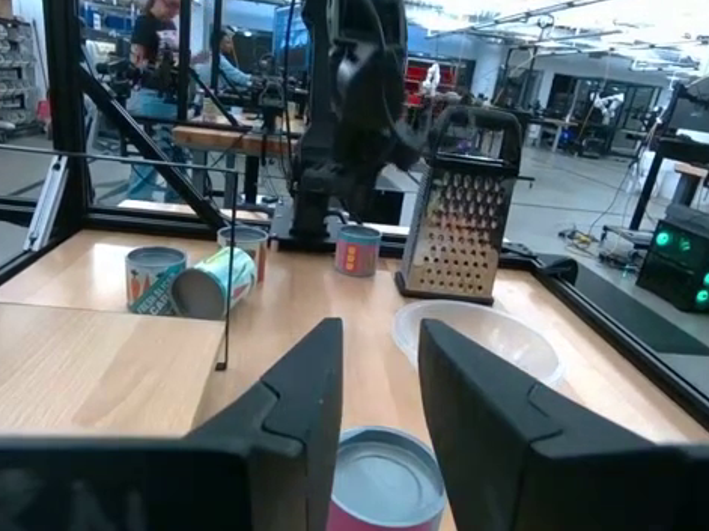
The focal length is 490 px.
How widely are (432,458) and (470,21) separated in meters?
4.796

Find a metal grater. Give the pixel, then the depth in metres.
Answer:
(456, 206), 0.625 metres

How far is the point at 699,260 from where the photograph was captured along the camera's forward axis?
294.4 cm

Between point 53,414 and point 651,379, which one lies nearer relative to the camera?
point 53,414

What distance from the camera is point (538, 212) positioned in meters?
4.167

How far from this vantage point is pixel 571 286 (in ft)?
2.410

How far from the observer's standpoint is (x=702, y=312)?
3.003 meters

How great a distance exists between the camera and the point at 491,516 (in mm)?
70

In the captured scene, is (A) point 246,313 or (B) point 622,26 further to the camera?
(B) point 622,26

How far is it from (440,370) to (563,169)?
5.170m

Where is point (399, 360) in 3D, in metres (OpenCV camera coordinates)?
(0.045, 0.097, 0.499)

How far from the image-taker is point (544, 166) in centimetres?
478.6

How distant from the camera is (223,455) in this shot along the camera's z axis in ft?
0.110

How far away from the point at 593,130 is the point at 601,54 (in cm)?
64.7

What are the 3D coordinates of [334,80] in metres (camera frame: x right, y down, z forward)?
(-0.023, -0.206, 0.535)

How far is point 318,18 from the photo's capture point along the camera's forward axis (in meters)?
0.699

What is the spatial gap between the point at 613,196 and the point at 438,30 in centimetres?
215.4

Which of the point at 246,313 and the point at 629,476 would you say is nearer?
the point at 629,476
